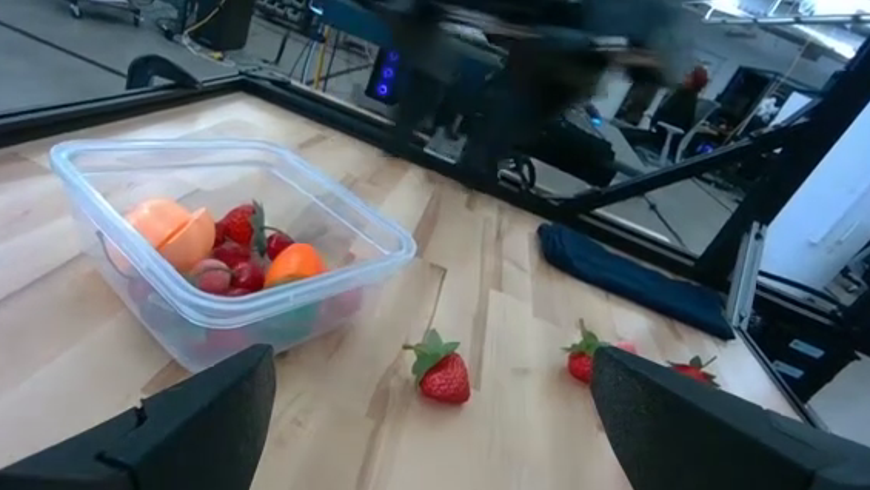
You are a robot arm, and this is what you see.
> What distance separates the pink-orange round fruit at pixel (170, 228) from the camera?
approx. 304mm
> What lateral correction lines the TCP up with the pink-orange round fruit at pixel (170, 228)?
left by 146mm
